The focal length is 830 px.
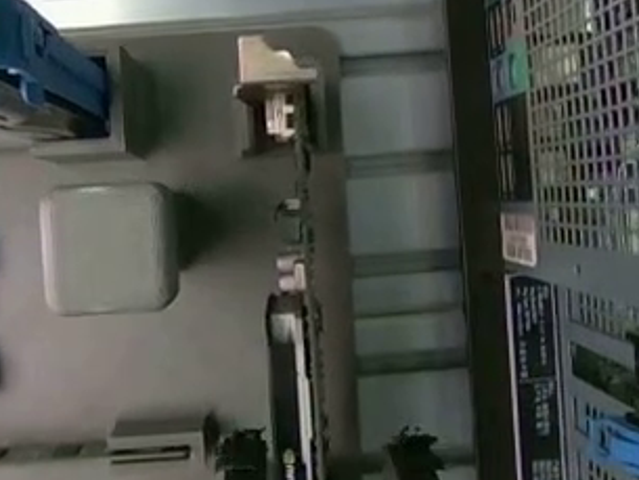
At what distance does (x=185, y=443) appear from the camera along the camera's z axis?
0.299m

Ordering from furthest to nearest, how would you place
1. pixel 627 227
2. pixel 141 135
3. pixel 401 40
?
pixel 401 40 > pixel 141 135 > pixel 627 227

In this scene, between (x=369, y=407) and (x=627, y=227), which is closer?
(x=627, y=227)

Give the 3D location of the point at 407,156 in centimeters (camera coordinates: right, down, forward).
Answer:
(3.4, -3.3, 32.6)

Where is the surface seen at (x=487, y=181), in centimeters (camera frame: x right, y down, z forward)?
(6.2, -2.2, 31.1)

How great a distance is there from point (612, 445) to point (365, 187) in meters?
0.149

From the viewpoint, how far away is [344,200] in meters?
0.324

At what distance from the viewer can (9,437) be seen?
317 mm

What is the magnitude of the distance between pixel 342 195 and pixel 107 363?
0.112m

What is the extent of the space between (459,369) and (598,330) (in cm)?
7.9

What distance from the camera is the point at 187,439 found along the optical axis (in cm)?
29.8

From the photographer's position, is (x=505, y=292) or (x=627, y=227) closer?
(x=627, y=227)

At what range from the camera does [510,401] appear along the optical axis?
318 mm

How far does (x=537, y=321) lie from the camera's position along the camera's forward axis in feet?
1.034

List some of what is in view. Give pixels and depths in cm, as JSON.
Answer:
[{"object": "gpu", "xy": [294, 426], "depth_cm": 25.0}]

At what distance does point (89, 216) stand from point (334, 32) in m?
0.173

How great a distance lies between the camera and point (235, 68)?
310mm

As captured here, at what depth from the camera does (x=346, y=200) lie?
0.326 metres
